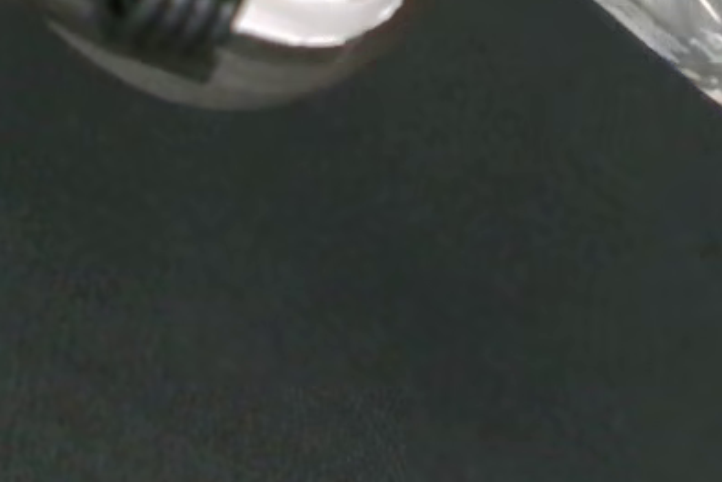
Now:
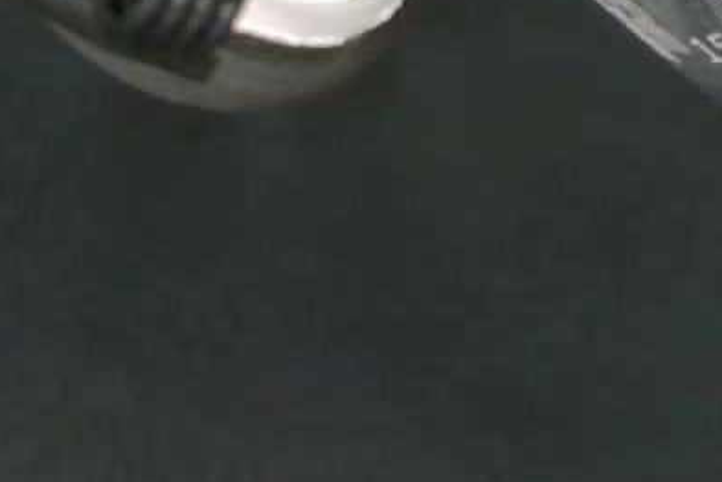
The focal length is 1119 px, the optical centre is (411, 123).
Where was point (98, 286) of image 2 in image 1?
out of view
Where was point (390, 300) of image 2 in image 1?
[307, 161]
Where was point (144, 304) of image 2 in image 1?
[48, 152]
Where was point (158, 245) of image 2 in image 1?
[65, 92]
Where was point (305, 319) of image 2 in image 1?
[219, 175]
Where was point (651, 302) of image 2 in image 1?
[569, 174]
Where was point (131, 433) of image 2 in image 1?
[31, 283]
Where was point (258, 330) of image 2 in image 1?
[169, 184]
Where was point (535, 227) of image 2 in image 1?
[458, 94]
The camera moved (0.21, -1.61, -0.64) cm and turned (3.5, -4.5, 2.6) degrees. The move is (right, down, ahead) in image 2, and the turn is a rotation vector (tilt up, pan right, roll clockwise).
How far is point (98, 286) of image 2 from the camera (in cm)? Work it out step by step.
Match in image 1: out of view, so can't triangulate
Depth ≈ 24.5 cm
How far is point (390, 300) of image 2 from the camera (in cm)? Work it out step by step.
Match in image 1: (307, 161)
Lens distortion: small
With the camera's turn undone = (307, 161) rotated by (-3.5, 4.5, -2.6) degrees = (398, 232)
Parallax in y = 232 - 300 = -68 px
Pixels from centre = 232 - 123 = 109 px
Depth = (focal length · move down - pixels from centre · move ahead) / parallax = (1119 · (-1.61) - 109 · (-0.64)) / (-68) = (-1801.59 - (-69.76)) / (-68) = -1731.83 / (-68) = 25.5 cm
